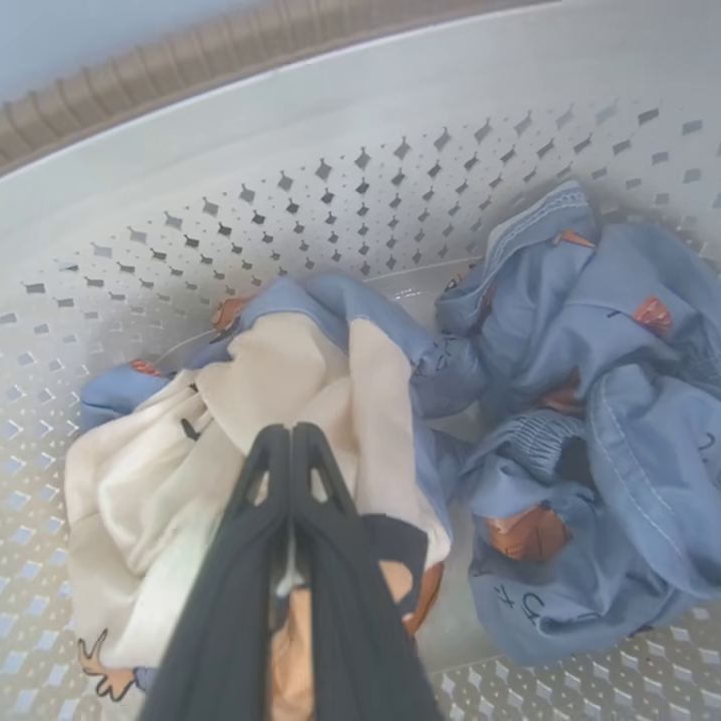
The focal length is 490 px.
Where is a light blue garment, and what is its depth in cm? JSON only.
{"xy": [663, 549], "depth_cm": 13.6}
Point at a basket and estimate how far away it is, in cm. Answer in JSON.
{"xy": [325, 133], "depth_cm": 14.2}
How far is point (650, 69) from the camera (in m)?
0.128
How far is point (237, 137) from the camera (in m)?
0.135
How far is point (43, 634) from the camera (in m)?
0.171
